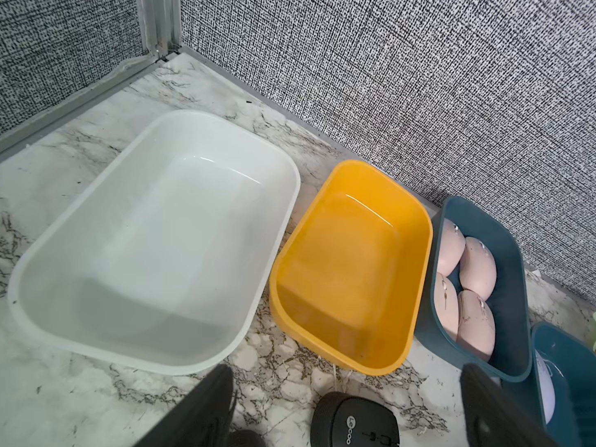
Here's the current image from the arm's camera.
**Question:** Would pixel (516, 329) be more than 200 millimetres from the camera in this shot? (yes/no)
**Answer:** yes

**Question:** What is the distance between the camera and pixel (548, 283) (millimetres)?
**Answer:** The depth is 502 millimetres.

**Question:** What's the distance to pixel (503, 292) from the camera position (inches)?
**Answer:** That's 15.0 inches.

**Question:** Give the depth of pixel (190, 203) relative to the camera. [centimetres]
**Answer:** Roughly 34.6 centimetres.

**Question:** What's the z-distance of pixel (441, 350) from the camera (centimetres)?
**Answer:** Approximately 30.6 centimetres.

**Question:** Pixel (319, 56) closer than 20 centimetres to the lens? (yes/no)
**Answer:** no

